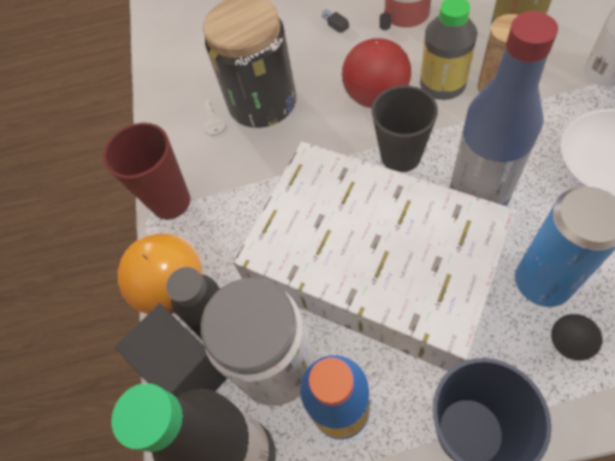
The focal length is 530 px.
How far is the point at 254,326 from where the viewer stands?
38.2cm

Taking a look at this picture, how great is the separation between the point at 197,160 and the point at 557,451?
459 millimetres

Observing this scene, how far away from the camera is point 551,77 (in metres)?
0.62

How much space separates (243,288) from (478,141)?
8.77 inches

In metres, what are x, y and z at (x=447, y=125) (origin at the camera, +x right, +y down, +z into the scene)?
(0.159, -0.120, 0.603)

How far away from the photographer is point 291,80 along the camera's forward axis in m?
0.60

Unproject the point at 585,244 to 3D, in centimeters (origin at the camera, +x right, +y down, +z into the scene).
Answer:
(19.9, 1.0, 38.3)

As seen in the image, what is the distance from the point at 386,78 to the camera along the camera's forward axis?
567 millimetres

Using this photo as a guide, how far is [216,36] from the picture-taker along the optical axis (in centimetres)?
52.6

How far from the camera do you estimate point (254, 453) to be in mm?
379

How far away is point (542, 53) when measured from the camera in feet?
1.16

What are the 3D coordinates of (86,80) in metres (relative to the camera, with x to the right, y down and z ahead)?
(-0.712, -0.483, 1.669)

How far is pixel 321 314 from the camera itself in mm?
506

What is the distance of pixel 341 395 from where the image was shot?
367 mm

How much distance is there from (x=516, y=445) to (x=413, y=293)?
13.6 centimetres

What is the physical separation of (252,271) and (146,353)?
0.375 ft
